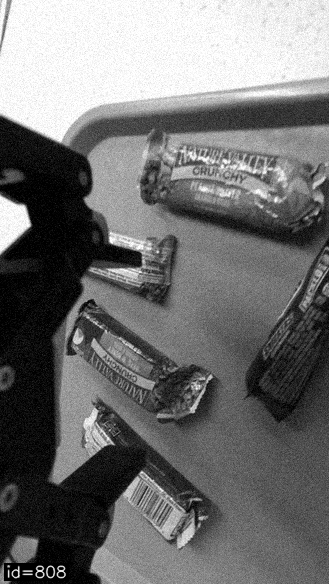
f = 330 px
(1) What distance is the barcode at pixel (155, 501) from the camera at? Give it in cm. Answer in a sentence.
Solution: It's about 25.1 cm away.
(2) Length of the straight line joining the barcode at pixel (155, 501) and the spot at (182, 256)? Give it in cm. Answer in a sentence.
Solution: That's roughly 18.6 cm.
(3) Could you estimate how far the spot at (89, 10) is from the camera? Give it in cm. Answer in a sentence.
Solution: It's roughly 28.8 cm from the lens.
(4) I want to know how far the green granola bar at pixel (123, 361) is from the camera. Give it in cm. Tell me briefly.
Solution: 26.3 cm, roughly.
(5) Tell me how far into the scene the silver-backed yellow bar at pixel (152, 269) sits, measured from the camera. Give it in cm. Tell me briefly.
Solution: Close to 24.8 cm.
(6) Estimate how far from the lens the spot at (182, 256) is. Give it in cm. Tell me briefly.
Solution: Roughly 25.5 cm from the viewpoint.
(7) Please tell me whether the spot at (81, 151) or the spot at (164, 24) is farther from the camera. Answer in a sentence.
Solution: My answer is the spot at (81, 151).
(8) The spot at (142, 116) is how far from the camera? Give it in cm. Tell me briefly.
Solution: Estimated at 24.9 cm.
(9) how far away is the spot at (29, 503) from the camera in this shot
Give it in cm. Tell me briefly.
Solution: Depth: 7.4 cm.
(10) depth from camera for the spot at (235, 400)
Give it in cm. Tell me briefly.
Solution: Somewhere near 24.1 cm.
